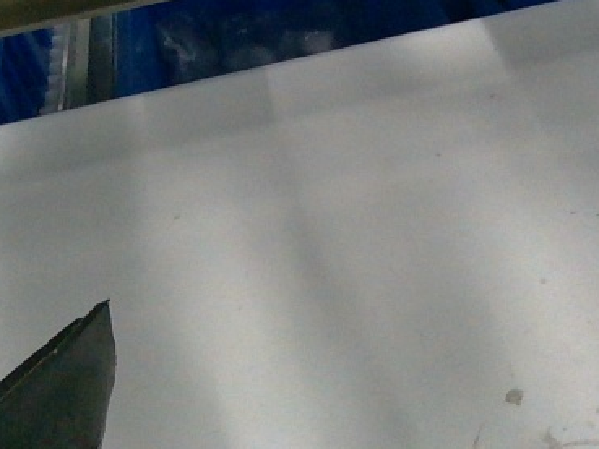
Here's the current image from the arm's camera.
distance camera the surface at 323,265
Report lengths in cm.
25
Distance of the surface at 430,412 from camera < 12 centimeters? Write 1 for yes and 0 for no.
0
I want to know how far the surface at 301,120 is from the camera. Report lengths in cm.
28
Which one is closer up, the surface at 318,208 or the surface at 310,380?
surface at 310,380
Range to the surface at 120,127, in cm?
29
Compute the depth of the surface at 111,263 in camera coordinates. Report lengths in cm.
26
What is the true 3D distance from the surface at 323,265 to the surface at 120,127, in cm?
11
